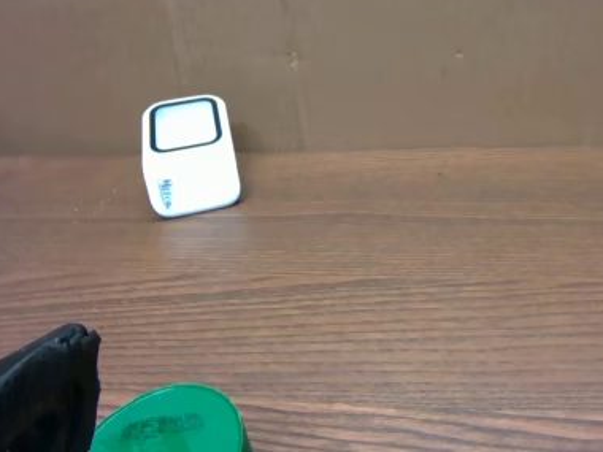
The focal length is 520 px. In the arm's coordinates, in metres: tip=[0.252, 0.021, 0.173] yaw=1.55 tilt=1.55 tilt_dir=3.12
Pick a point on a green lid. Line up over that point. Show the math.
Green lid: pixel (181, 419)
Spot straight below the gripper: below the picture
Error right in the picture ≈ -0.084 m
Error up in the picture ≈ 0.070 m
Picture right, in the arm's axes = (cos(yaw), sin(yaw)) = (cos(1.55), sin(1.55)) = (0.021, 1.000)
Picture up, in the arm's axes = (-sin(yaw), cos(yaw)) = (-1.000, 0.021)
Move = error right × picture right + error up × picture up = -0.084 × (0.021, 1.000) + 0.070 × (-1.000, 0.021) = (-0.072, -0.083) m
New position = tip + move = (0.252, 0.021) + (-0.072, -0.083) = (0.180, -0.062) m
Distance to move = √((-0.072)² + (-0.083)²) = 0.110 m
Lined up before the move (within 0.02 m)? 0.110 ≥ 0.02, so no
